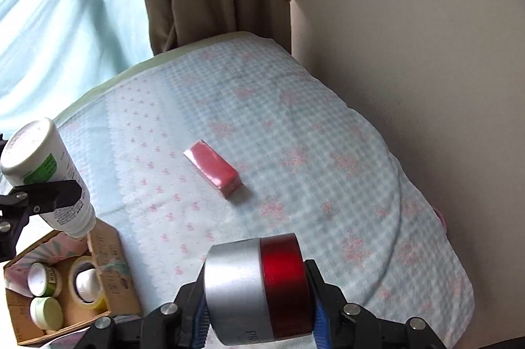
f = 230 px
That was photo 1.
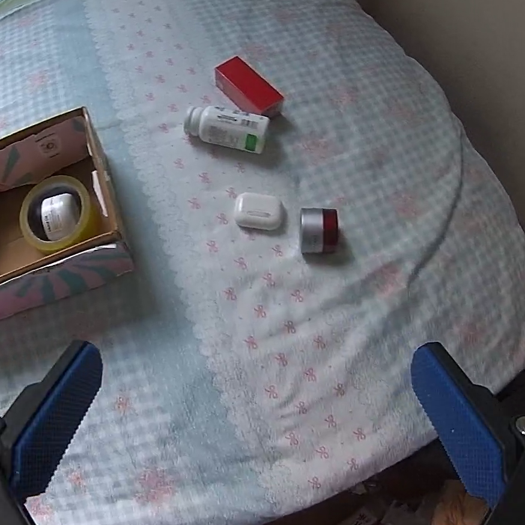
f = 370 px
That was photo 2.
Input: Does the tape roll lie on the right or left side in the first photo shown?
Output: left
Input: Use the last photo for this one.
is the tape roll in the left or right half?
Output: left
